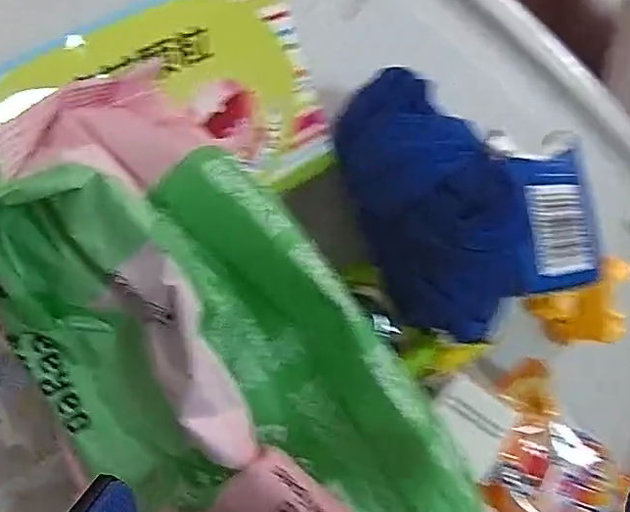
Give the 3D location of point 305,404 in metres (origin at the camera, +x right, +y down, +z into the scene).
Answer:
(-0.003, 0.036, 0.143)

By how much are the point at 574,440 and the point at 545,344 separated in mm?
66

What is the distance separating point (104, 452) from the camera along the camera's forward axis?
131 mm

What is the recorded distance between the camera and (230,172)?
0.143 metres

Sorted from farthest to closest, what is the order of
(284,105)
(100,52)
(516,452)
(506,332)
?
1. (506,332)
2. (516,452)
3. (284,105)
4. (100,52)

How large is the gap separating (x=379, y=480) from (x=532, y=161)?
16.0 cm

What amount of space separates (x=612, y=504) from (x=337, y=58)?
25.1 centimetres

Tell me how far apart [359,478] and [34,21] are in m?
0.221

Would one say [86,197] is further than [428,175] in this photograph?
No

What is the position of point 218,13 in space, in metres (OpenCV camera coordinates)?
(-0.033, -0.081, 0.188)

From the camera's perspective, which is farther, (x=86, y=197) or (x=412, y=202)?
(x=412, y=202)

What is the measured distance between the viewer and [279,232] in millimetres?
140

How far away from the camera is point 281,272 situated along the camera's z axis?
5.54 inches

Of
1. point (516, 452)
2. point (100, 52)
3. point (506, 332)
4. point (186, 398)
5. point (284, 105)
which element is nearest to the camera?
point (186, 398)

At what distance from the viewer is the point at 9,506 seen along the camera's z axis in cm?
18.9

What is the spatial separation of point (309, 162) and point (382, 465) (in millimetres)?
116

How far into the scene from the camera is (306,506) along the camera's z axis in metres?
0.123

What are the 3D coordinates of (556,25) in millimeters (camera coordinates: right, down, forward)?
(396, -401, 916)

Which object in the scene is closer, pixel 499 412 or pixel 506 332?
pixel 499 412

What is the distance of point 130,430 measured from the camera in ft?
0.428

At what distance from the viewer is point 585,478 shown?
24.2cm

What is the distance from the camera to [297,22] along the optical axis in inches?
10.80

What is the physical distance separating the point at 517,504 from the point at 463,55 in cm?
23.2
